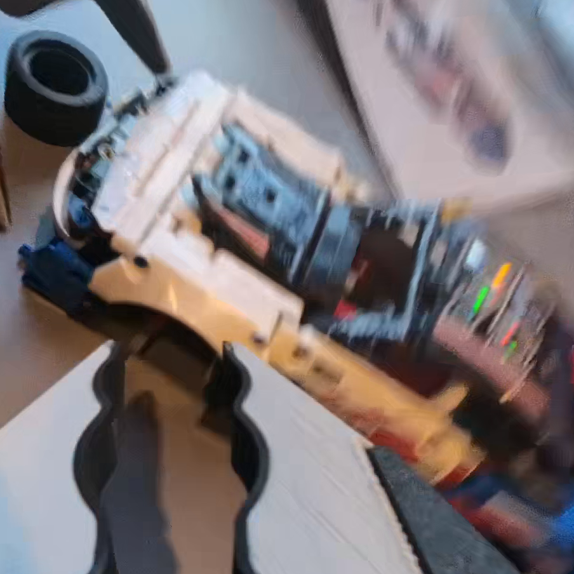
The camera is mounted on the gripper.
The distance between the lens and the surface at (x=98, y=560) is 6.2 cm.
From the lens, the surface at (x=101, y=367) is about 11.4 cm away.
Judging by eye, the surface at (x=162, y=18) is 31.5 cm from the camera.
The surface at (x=519, y=9) is at a depth of 58.1 cm.
Measured point to point, the surface at (x=502, y=321) and the surface at (x=98, y=560) are 18.1 cm apart.
Judging by eye, the surface at (x=210, y=550) is 17.4 cm from the camera.
